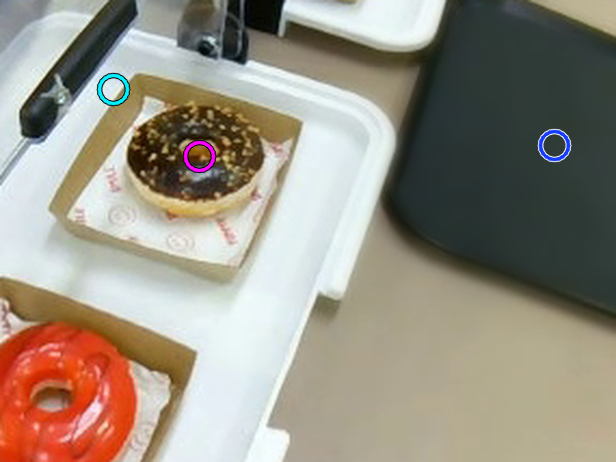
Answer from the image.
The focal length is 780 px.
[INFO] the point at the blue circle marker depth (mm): 637
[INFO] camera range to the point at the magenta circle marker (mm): 524
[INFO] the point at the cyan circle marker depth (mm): 576
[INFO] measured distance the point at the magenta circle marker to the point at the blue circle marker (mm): 303
